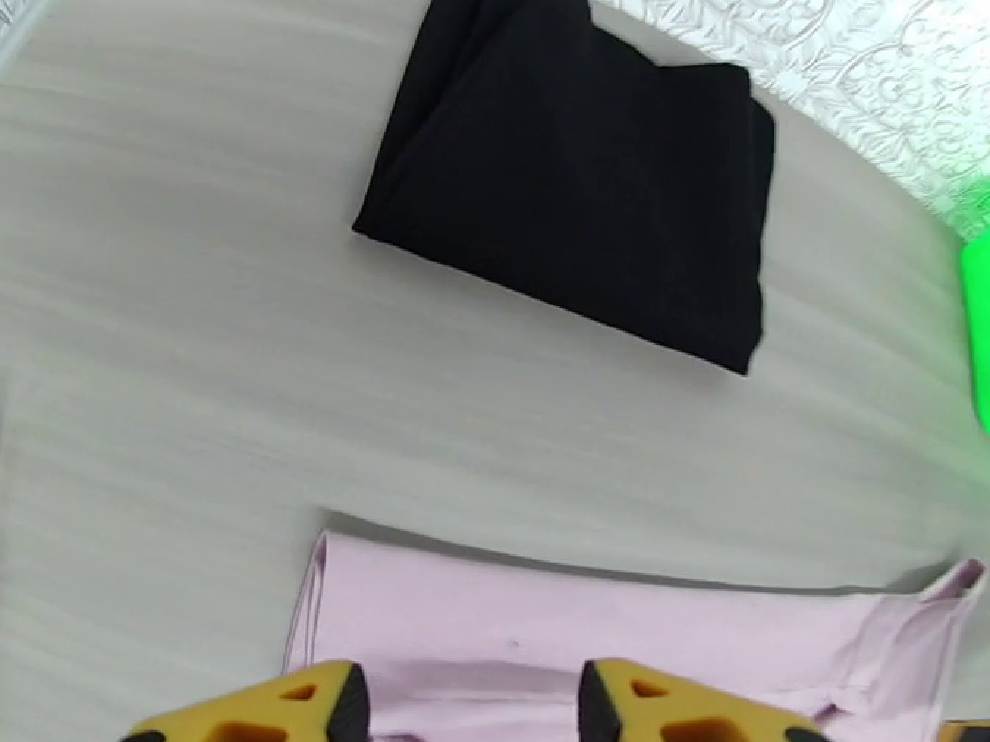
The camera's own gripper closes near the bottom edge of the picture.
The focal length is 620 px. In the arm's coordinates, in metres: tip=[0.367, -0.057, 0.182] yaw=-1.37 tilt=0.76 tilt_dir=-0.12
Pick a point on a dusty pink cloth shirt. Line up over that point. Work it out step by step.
Dusty pink cloth shirt: pixel (473, 650)
Where the gripper would land: (343, 598)
Gap right in the image: about 0.059 m
Gap up in the image: about -0.025 m
Image right, in the arm's axes = (cos(yaw), sin(yaw)) = (cos(-1.37), sin(-1.37)) = (0.199, -0.980)
Image up, in the arm's axes = (-sin(yaw), cos(yaw)) = (0.980, 0.199)
Move = gap right * image right + gap up * image up = 0.059 * (0.199, -0.980) + (-0.025) * (0.980, 0.199) = (-0.013, -0.063) m
Target = tip + move = (0.367, -0.057) + (-0.013, -0.063) = (0.354, -0.120) m
Length of the move = sqrt((-0.013)^2 + (-0.063)^2) = 0.064 m
Already lined up (within 0.02 m)? 0.064 >= 0.02, so no
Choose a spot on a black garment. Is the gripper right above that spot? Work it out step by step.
Black garment: pixel (578, 173)
Where the gripper would land: (343, 598)
Gap right in the image: about 0.104 m
Gap up in the image: about 0.204 m
Image right, in the arm's axes = (cos(yaw), sin(yaw)) = (cos(-1.37), sin(-1.37)) = (0.199, -0.980)
Image up, in the arm's axes = (-sin(yaw), cos(yaw)) = (0.980, 0.199)
Move = gap right * image right + gap up * image up = 0.104 * (0.199, -0.980) + 0.204 * (0.980, 0.199) = (0.221, -0.061) m
Target = tip + move = (0.367, -0.057) + (0.221, -0.061) = (0.588, -0.118) m
Length of the move = sqrt(0.221^2 + (-0.061)^2) = 0.229 m
Lined up (within 0.02 m)? 0.229 >= 0.02, so no
